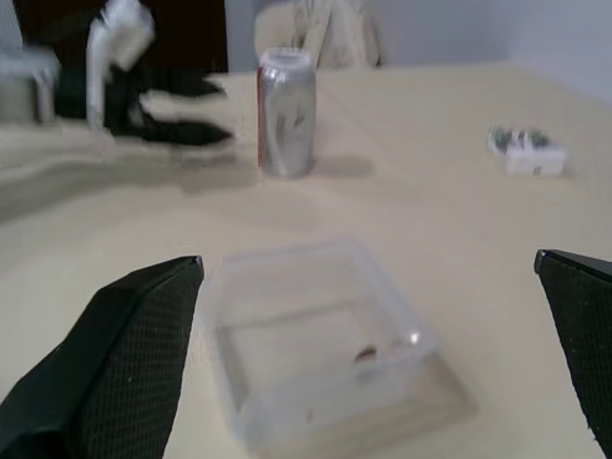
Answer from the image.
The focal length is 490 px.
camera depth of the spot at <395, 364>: 24.0 cm
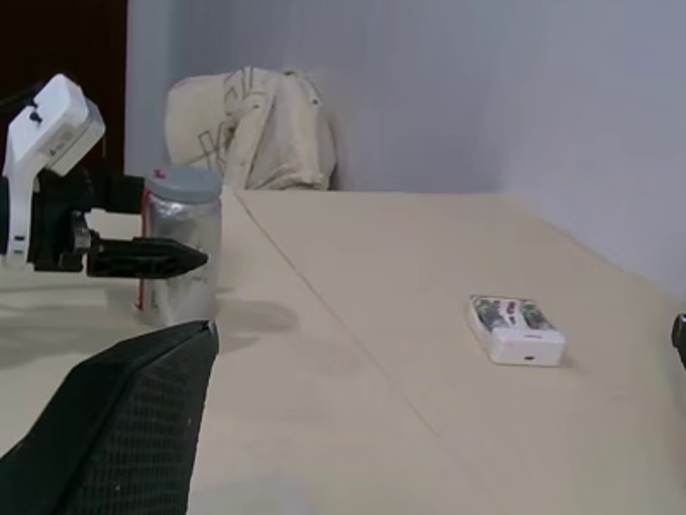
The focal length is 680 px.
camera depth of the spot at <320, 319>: 54.8 cm
